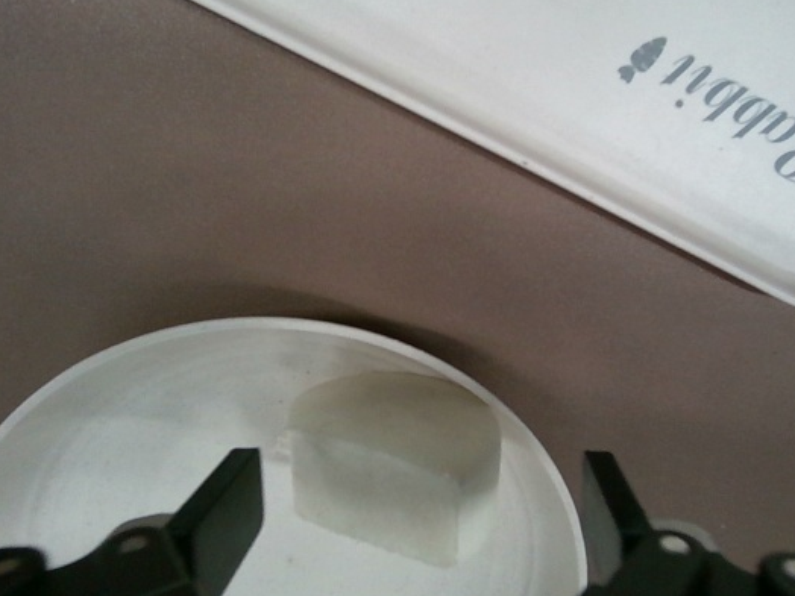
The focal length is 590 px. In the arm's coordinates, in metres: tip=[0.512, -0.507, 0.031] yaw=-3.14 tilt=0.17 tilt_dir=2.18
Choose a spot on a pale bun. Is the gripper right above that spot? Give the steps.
Pale bun: pixel (398, 463)
Going straight down, the gripper lands at: (421, 489)
Offset right in the image ≈ -0.006 m
Offset up in the image ≈ 0.013 m
Image right, in the arm's axes = (cos(yaw), sin(yaw)) = (cos(-3.14), sin(-3.14)) = (-1.000, -0.002)
Image up, in the arm's axes = (-sin(yaw), cos(yaw)) = (0.002, -1.000)
Move = offset right × image right + offset up × image up = -0.006 × (-1.000, -0.002) + 0.013 × (0.002, -1.000) = (0.006, -0.013) m
New position = tip + move = (0.512, -0.507) + (0.006, -0.013) = (0.518, -0.520) m
Distance to move = √(0.006² + (-0.013)²) = 0.014 m
Lined up (within 0.02 m)? 0.014 < 0.02, so yes
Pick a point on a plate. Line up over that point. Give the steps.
Plate: pixel (134, 472)
Going straight down, the gripper lands at: (421, 489)
Offset right in the image ≈ -0.090 m
Offset up in the image ≈ -0.006 m, after correcting for the viewing angle (in raw pixels, the point is above the landing spot)
Image right, in the arm's axes = (cos(yaw), sin(yaw)) = (cos(-3.14), sin(-3.14)) = (-1.000, -0.002)
Image up, in the arm's axes = (-sin(yaw), cos(yaw)) = (0.002, -1.000)
Move = offset right × image right + offset up × image up = -0.090 × (-1.000, -0.002) + (-0.006) × (0.002, -1.000) = (0.090, 0.006) m
New position = tip + move = (0.512, -0.507) + (0.090, 0.006) = (0.602, -0.501) m
Distance to move = √(0.090² + 0.006²) = 0.090 m
Lined up to begin with (within 0.02 m)? 0.090 ≥ 0.02, so no
